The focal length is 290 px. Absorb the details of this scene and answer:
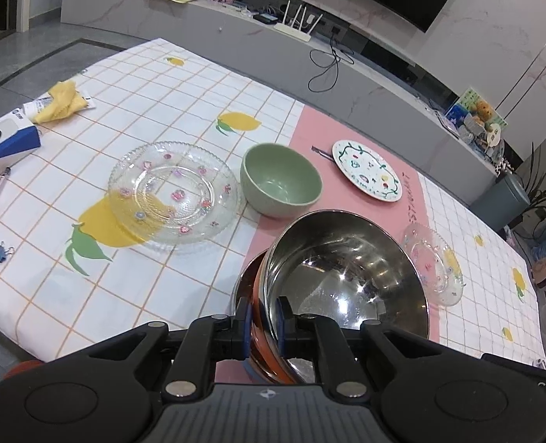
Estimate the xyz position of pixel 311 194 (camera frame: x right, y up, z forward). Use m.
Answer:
(0.045, 0.032, 0.338)

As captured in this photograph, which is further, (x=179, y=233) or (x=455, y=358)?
(x=179, y=233)

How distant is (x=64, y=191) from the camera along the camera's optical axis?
25.7cm

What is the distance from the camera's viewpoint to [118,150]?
31.8cm

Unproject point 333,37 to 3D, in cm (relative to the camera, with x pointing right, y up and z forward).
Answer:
(33.8, 103.0, 136.7)

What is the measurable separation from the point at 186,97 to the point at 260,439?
1.565 ft

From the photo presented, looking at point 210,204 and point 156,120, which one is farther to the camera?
point 156,120

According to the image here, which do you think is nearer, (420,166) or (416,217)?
(416,217)

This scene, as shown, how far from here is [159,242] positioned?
0.271 m

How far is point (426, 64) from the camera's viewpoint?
1.337 metres

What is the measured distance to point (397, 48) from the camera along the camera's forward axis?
1.332 m

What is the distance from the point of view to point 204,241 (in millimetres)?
291

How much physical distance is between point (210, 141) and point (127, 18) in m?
1.610

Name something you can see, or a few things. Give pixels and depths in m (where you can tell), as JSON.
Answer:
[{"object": "painted white plate", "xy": [367, 169], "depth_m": 0.486}, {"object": "large glass plate", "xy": [172, 197]}, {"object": "small glass dish", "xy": [435, 269]}, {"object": "yellow cloth", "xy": [59, 101], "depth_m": 0.288}, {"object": "TV bench", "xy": [227, 25], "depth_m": 1.249}, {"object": "green bowl", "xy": [281, 179], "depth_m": 0.365}]

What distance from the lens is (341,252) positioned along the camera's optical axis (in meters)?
0.206

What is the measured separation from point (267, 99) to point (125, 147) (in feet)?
0.975

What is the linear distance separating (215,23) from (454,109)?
146.3 centimetres

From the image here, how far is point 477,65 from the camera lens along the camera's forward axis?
3.950ft
